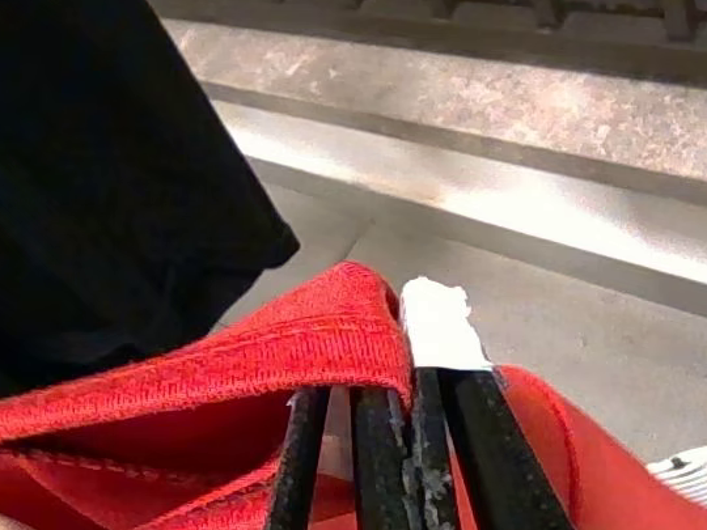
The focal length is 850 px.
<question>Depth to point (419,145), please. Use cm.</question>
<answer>Roughly 100.5 cm from the viewpoint.</answer>
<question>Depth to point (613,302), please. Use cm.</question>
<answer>Roughly 98.8 cm from the viewpoint.</answer>
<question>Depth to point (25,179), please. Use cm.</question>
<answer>Roughly 44.6 cm from the viewpoint.</answer>
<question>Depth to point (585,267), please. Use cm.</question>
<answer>Roughly 101.6 cm from the viewpoint.</answer>
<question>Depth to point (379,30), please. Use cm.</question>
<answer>Roughly 102.4 cm from the viewpoint.</answer>
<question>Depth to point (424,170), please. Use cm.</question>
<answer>Roughly 106.0 cm from the viewpoint.</answer>
